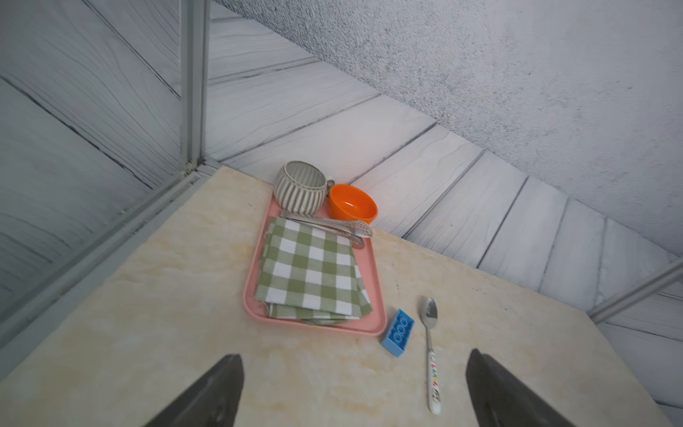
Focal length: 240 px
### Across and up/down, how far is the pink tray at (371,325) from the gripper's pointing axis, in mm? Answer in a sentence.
The alignment correction needed for the pink tray at (371,325) in the end effector's frame is 34mm right and 215mm down.

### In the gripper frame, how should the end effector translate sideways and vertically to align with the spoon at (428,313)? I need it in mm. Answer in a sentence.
Aligning the claw with the spoon at (428,313) in the gripper's own frame takes 143mm right and 241mm down.

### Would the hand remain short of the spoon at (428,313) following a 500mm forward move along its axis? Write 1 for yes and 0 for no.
0

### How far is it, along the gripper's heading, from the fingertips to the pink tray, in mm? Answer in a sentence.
Depth-wise, along the approach, the pink tray lies in front of the fingers by 211mm.

